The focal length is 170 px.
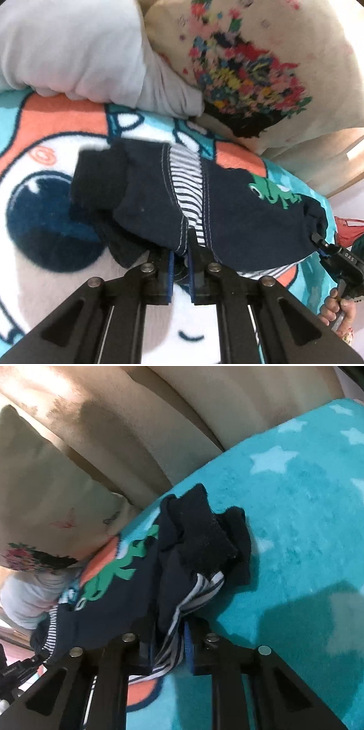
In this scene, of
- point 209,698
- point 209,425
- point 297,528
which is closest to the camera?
point 209,698

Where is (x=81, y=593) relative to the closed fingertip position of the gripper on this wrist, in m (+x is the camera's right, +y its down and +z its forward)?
(-0.164, 0.034, 0.130)

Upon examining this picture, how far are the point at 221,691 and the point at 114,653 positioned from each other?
0.156 ft

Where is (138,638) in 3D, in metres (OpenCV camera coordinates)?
(-0.021, 0.045, 0.076)

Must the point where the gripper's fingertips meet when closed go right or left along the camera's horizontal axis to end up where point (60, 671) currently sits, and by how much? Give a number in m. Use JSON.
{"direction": "left", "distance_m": 0.040}

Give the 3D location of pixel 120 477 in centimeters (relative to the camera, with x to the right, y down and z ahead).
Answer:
(-9.2, -10.9, 23.6)

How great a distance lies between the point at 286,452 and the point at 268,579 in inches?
6.03

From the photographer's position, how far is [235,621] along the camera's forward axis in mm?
111

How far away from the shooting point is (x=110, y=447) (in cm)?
20.1

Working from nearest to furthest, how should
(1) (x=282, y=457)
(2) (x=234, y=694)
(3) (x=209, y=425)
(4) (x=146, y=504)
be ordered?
(2) (x=234, y=694) → (1) (x=282, y=457) → (3) (x=209, y=425) → (4) (x=146, y=504)

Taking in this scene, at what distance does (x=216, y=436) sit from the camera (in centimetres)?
21.5

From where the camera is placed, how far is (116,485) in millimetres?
243

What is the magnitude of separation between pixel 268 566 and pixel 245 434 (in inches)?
8.48

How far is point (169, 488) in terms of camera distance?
27.7cm

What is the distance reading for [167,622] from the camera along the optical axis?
96 millimetres

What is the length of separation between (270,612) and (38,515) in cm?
27.9

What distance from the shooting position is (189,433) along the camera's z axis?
0.199 m

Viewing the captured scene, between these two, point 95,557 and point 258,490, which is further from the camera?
point 95,557

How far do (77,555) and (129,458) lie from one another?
18.8 centimetres

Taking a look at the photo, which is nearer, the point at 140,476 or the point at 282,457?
the point at 282,457

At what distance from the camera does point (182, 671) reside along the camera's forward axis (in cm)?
11.2

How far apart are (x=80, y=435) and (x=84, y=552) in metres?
0.202

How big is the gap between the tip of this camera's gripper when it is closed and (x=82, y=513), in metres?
0.190

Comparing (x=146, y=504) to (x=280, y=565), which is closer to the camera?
(x=280, y=565)

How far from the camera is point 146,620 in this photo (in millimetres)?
94

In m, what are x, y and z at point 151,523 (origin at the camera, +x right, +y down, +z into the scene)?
(-0.039, -0.032, 0.222)

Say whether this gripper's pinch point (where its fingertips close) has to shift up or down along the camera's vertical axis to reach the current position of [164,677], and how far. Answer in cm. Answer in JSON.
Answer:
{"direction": "down", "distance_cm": 6.6}
